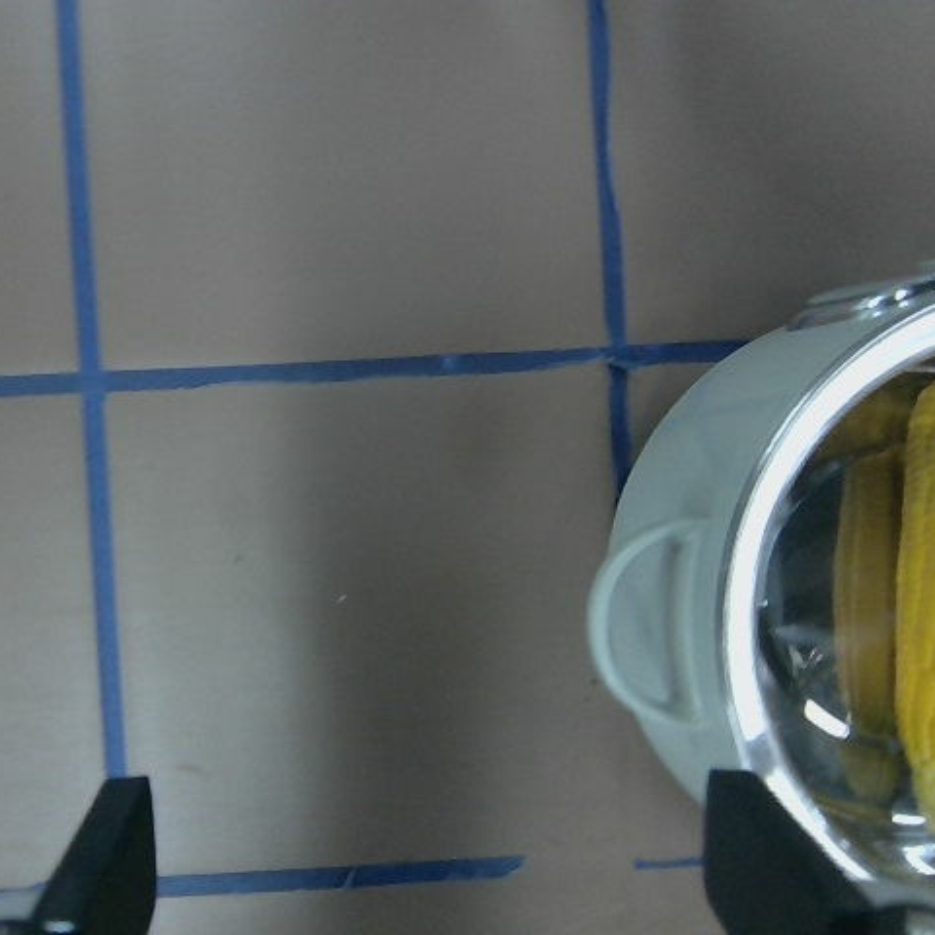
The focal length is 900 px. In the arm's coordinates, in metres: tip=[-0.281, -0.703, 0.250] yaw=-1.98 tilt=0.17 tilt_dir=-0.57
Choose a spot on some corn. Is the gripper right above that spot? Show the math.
Corn: at (934, 563)
Going straight down, the gripper lands at: (370, 625)
Offset right in the picture ≈ 0.211 m
Offset up in the picture ≈ 0.028 m
Picture right, in the arm's axes = (cos(yaw), sin(yaw)) = (cos(-1.98), sin(-1.98)) = (-0.398, -0.917)
Picture up, in the arm's axes = (-sin(yaw), cos(yaw)) = (0.917, -0.398)
Move = offset right × picture right + offset up × picture up = 0.211 × (-0.398, -0.917) + 0.028 × (0.917, -0.398) = (-0.058, -0.205) m
Target = tip + move = (-0.281, -0.703) + (-0.058, -0.205) = (-0.339, -0.908) m
Length of the move = √((-0.058)² + (-0.205)²) = 0.213 m
Lined up (within 0.02 m)? 0.213 ≥ 0.02, so no
